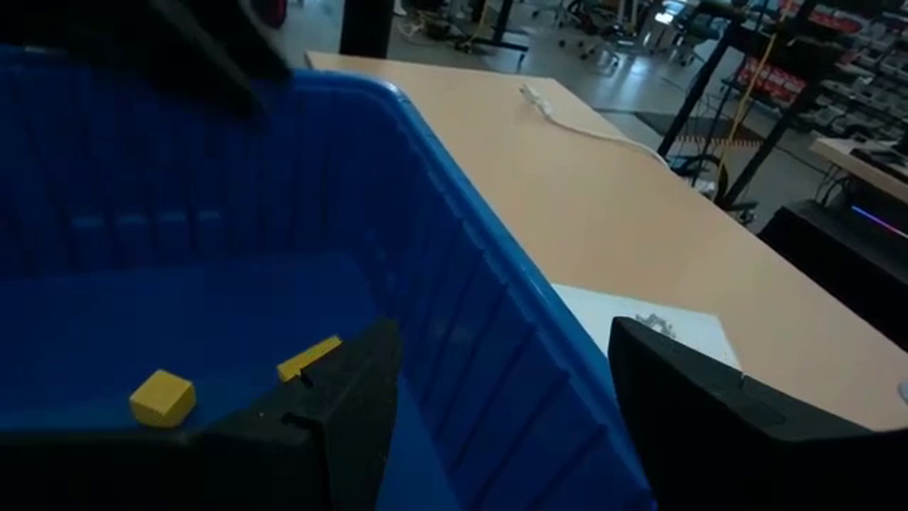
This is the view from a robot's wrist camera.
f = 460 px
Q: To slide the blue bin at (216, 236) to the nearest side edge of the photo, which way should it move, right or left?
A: left
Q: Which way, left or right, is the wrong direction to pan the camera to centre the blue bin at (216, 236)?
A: right
